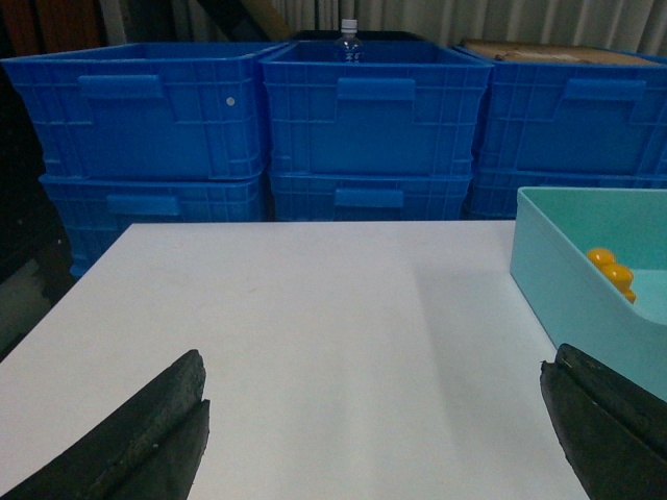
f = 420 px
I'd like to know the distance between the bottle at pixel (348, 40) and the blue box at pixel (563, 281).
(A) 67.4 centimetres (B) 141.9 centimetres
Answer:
(A)
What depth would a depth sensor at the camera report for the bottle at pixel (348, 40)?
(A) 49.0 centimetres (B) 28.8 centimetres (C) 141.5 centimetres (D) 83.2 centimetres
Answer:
(D)
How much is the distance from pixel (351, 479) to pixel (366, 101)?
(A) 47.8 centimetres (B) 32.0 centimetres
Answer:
(A)
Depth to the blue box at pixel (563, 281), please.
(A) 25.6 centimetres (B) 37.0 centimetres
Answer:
(B)
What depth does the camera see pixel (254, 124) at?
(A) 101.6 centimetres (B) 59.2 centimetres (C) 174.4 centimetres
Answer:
(B)
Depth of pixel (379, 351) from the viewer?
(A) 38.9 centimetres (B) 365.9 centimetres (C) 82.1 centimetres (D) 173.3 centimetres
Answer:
(A)
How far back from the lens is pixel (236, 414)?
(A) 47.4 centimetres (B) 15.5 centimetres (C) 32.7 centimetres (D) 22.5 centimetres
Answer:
(C)
